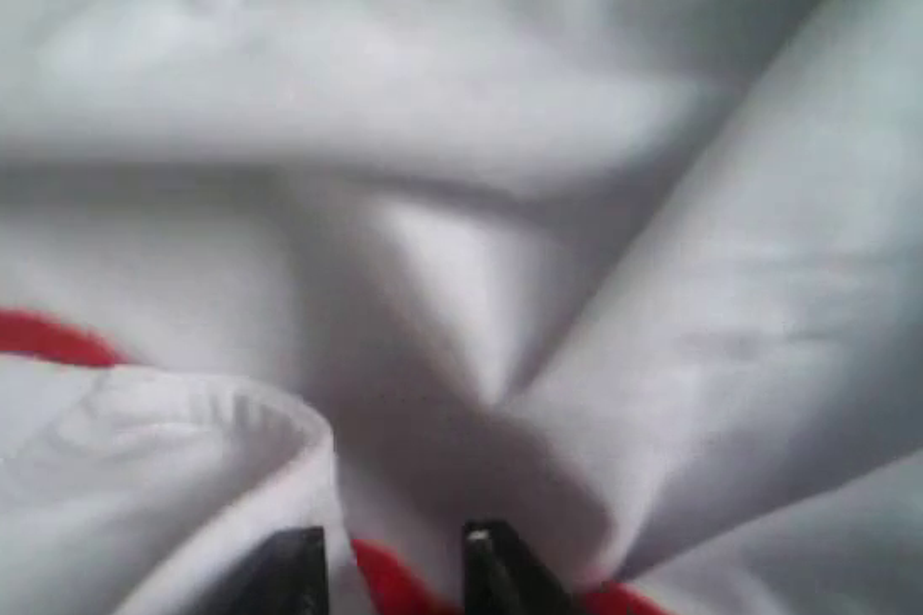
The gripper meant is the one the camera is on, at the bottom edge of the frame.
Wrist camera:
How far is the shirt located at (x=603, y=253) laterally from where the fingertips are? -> 0.035 meters to the right
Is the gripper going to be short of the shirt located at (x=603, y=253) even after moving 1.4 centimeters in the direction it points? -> yes
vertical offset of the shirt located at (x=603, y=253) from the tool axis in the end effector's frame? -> 0.042 meters up
